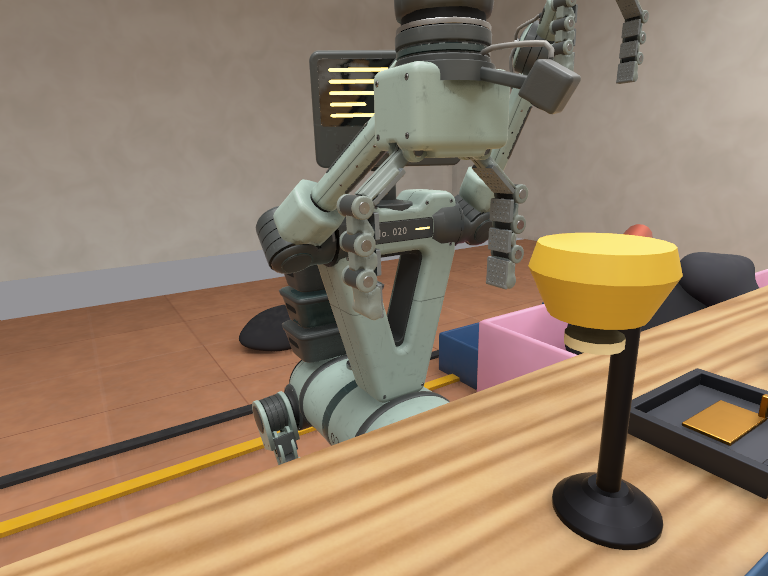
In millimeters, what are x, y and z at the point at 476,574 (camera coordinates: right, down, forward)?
(86, 266, 448)

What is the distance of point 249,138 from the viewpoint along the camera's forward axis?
589.8 cm

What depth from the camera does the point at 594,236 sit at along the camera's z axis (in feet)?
0.91

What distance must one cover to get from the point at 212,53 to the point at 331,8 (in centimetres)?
167.6

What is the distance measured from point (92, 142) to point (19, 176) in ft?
2.46

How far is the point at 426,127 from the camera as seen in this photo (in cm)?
29.8

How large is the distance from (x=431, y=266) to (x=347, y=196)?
0.68 meters

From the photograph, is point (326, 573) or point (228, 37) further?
point (228, 37)

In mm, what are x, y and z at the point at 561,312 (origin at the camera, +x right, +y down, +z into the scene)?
(94, 13, 254)

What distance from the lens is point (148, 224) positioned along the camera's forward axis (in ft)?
18.02

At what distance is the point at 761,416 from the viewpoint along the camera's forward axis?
661mm

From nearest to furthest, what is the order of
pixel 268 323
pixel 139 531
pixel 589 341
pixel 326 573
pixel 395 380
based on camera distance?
pixel 589 341 → pixel 326 573 → pixel 139 531 → pixel 395 380 → pixel 268 323

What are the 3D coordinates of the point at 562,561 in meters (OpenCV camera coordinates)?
(0.171, 0.261, 0.461)

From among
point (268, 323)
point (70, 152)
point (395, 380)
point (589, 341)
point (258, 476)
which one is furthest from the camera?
point (70, 152)

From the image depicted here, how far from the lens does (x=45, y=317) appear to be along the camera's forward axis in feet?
12.23

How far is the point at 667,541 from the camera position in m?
0.48

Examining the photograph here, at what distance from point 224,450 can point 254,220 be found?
4580 millimetres

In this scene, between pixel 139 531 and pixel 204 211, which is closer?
pixel 139 531

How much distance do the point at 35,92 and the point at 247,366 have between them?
13.172 feet

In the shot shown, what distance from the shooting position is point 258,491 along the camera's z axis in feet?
1.86

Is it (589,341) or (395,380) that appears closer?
(589,341)

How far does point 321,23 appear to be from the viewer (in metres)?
6.08

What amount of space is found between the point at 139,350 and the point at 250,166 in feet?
11.47
